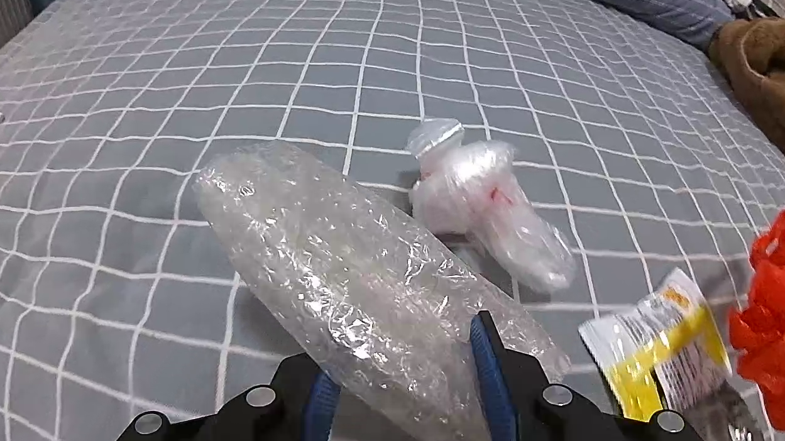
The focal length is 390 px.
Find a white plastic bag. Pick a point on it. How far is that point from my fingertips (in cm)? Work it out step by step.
Where the fingertips would meet: pixel (406, 334), depth ≈ 13.1 cm
White plastic bag: pixel (468, 191), depth ≈ 17.3 cm
Ahead = object depth - fingertip depth = 17.3 - 13.1 = 4.2 cm
Right of the fingertips ≈ 2.8 cm
Down from the fingertips ≈ -5.4 cm
Total distance = sqrt(ahead^2 + right^2 + down^2) = sqrt(4.2^2 + 2.8^2 + (-5.4)^2) = 7.4 cm
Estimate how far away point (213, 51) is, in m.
0.315
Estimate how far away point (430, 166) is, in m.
0.183
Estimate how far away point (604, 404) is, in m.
0.168
